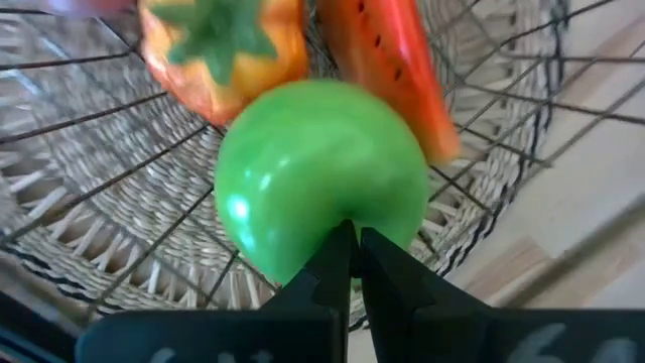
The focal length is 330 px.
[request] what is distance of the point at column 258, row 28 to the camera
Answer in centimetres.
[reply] 11.9 centimetres
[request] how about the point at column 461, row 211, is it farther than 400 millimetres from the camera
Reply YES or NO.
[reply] NO
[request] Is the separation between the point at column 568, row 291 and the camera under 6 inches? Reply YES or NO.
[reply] NO
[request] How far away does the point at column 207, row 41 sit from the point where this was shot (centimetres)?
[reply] 11.9 centimetres
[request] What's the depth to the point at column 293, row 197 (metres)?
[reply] 0.102 metres
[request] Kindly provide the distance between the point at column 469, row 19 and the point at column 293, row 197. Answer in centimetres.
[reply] 15.4 centimetres
